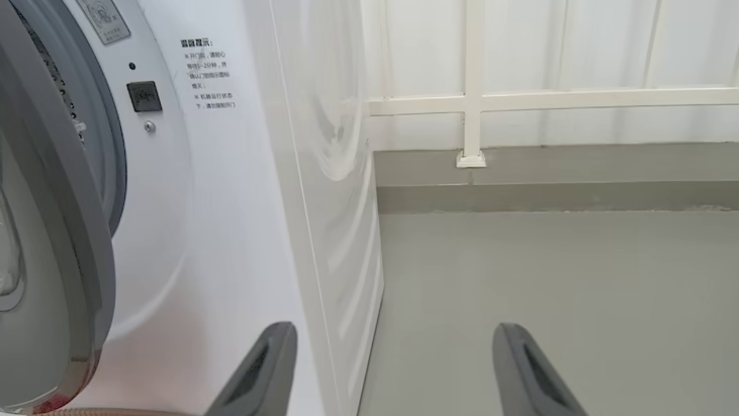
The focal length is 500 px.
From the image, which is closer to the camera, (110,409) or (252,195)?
(252,195)

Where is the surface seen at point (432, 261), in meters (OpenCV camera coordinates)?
(0.140, 0.121, 1.114)

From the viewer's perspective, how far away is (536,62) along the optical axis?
1375 millimetres

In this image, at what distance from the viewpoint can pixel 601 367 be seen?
2.454ft

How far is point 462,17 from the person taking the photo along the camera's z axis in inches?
53.17

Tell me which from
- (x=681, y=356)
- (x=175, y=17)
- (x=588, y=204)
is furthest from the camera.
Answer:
(x=588, y=204)

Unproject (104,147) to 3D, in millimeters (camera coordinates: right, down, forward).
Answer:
(-222, -49, 432)

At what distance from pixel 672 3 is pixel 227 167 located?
49.33 inches

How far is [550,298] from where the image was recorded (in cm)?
94.0

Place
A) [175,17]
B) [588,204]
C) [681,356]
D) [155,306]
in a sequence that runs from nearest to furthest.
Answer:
[175,17] < [155,306] < [681,356] < [588,204]

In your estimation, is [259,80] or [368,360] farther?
[368,360]

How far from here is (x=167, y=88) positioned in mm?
404

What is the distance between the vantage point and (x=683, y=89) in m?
1.255

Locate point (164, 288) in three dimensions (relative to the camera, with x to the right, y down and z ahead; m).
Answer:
(-0.197, 0.077, 0.472)

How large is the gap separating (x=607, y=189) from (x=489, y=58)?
0.461m

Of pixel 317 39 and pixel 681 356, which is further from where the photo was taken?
pixel 681 356

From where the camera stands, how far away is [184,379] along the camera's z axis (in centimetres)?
51.4

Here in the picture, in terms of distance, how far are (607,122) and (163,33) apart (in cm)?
132.3

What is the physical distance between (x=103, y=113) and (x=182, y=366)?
0.843 ft

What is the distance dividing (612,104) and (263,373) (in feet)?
4.582

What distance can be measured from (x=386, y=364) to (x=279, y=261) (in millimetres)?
433

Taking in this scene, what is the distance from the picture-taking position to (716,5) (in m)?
1.219

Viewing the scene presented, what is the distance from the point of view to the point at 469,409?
691mm
